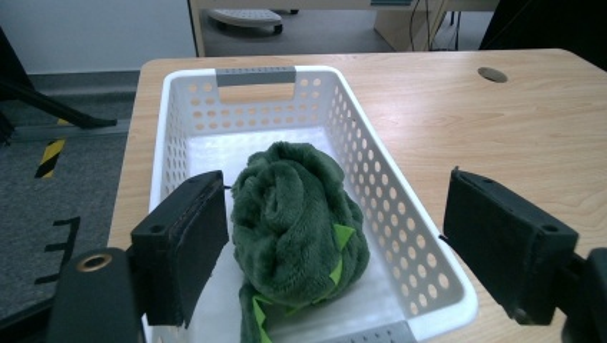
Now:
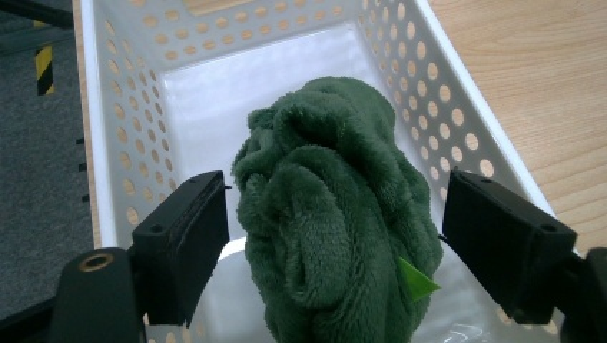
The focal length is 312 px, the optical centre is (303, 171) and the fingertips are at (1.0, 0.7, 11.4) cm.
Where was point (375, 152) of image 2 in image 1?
[324, 165]
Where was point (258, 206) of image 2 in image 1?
[251, 190]
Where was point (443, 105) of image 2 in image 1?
[376, 173]
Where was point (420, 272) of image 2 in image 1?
[346, 228]
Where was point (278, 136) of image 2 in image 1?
[268, 157]
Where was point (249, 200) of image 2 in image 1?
[245, 190]
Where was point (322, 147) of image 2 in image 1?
[294, 161]
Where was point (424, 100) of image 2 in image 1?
[367, 174]
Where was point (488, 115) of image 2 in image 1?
[403, 180]
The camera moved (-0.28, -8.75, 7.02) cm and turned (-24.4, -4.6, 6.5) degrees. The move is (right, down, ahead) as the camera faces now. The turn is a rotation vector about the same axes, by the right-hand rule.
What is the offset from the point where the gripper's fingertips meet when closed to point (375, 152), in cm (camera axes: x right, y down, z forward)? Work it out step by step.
Match in image 1: (324, 165)
Lens distortion: small
Without the rotation = (324, 165) rotated by (24.4, 4.6, -6.5) degrees = (344, 17)
Disparity in y = 17 - 152 = -135 px
Pixels from centre = 17 - 171 = -154 px
Depth = (focal length * move down - pixels from centre * move ahead) / disparity = (312 * (-8.75) - (-154) * 7.02) / (-135) = (-2730 - (-1081.08)) / (-135) = -1648.92 / (-135) = 12.2 cm
Right of the camera = (x - centre x) * depth / focal length = (375 - 303) * 12.2 / 312 = 2.8 cm
Down from the camera = (y - centre y) * depth / focal length = (152 - 171) * 12.2 / 312 = -0.7 cm
Offset = (right, down, depth) - fingertips = (2.8, -0.7, 12.2) - (1.0, 0.7, 11.4) = (1.8, -1.4, 0.8) cm
Between the fingers? maybe
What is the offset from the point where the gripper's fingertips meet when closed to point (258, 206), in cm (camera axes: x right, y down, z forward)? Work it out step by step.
Match in image 1: (251, 190)
Lens distortion: small
Without the rotation = (251, 190) rotated by (24.4, 4.6, -6.5) degrees = (269, 57)
Disparity in y = 57 - 206 = -149 px
Pixels from centre = 57 - 171 = -114 px
Depth = (focal length * move down - pixels from centre * move ahead) / disparity = (312 * (-8.75) - (-114) * 7.02) / (-149) = (-2730 - (-800.28)) / (-149) = -1929.72 / (-149) = 13.0 cm
Right of the camera = (x - centre x) * depth / focal length = (258 - 303) * 13.0 / 312 = -1.9 cm
Down from the camera = (y - centre y) * depth / focal length = (206 - 171) * 13.0 / 312 = 1.5 cm
Offset = (right, down, depth) - fingertips = (-1.9, 1.5, 13.0) - (1.0, 0.7, 11.4) = (-2.9, 0.8, 1.6) cm
Between the fingers? maybe
